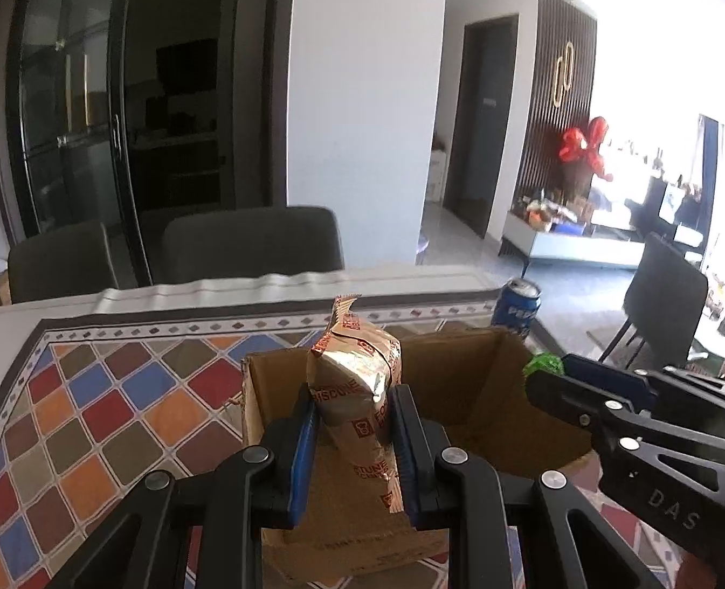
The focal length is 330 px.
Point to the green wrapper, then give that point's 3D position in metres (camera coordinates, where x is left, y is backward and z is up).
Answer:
(547, 364), at (-0.089, -0.140, -0.032)

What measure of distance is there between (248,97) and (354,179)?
589 mm

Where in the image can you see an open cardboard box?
[466, 390]

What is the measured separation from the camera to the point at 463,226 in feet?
10.007

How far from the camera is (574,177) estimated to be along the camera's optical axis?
2164mm

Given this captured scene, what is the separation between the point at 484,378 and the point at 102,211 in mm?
1798

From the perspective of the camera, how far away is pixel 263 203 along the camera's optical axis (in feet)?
4.556

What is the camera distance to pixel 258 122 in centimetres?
121.6

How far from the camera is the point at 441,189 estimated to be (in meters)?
3.483

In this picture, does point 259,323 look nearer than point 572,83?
Yes

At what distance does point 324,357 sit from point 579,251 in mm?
2782

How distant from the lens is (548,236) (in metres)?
2.073

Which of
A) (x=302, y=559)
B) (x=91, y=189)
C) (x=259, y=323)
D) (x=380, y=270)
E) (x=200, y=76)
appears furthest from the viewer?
(x=200, y=76)

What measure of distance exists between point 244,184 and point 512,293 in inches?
52.40

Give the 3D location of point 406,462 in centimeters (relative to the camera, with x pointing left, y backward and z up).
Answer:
(-1.2, -8.0, -4.5)

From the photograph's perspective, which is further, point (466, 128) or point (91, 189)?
point (466, 128)

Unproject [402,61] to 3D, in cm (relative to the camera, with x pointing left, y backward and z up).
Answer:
(-16.3, -105.7, 91.4)

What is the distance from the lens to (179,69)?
2280mm

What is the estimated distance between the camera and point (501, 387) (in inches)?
11.53
